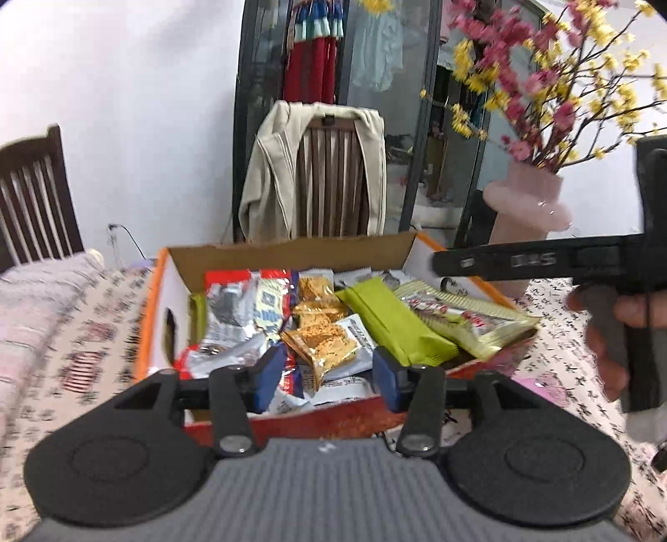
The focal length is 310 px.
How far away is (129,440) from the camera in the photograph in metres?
0.051

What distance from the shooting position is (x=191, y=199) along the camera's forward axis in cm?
148.0

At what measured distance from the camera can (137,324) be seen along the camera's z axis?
285 millimetres

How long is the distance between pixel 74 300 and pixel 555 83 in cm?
67.8

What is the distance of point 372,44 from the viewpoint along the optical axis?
1677mm

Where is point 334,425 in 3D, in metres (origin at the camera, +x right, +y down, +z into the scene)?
(0.004, 0.093, 0.179)

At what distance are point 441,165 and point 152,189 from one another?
3.156 metres

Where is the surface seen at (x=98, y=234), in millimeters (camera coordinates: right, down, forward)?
(-1013, -186, 1096)

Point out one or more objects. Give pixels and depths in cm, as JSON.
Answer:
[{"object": "gold-striped pack", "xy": [463, 319], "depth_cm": 24.1}, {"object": "orange cracker pack", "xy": [323, 348], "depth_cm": 24.0}]

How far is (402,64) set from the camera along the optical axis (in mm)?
1797

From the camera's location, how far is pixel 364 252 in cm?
39.0

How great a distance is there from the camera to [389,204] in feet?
6.842

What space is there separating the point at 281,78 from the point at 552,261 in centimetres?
123.5

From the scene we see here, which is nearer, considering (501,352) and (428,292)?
(501,352)

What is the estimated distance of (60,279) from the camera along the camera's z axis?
1.000ft

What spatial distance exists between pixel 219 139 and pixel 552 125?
1.488 meters

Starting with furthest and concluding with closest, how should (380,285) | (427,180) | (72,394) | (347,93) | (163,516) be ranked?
1. (427,180)
2. (347,93)
3. (380,285)
4. (72,394)
5. (163,516)

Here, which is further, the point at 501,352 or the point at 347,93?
the point at 347,93
